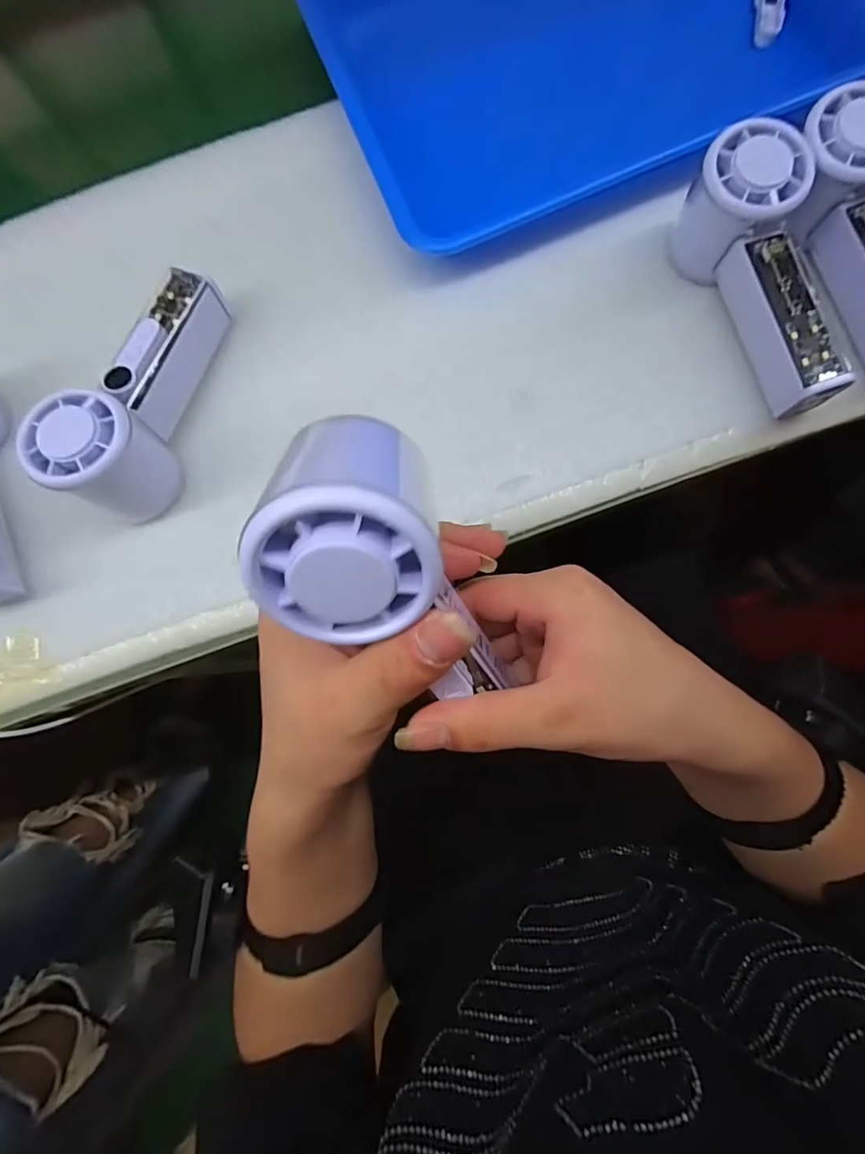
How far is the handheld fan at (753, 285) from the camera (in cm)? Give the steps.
Edges: (730, 125), (786, 419)
Real span ≈ 17.3 cm
Span in the image = √((786 − 730)² + (419 − 125)²) = 299 px
Focal length ≈ 490 px
Distance = focal length × real span / span in the image = 490 × 17.3 / 299 = 28.4 cm
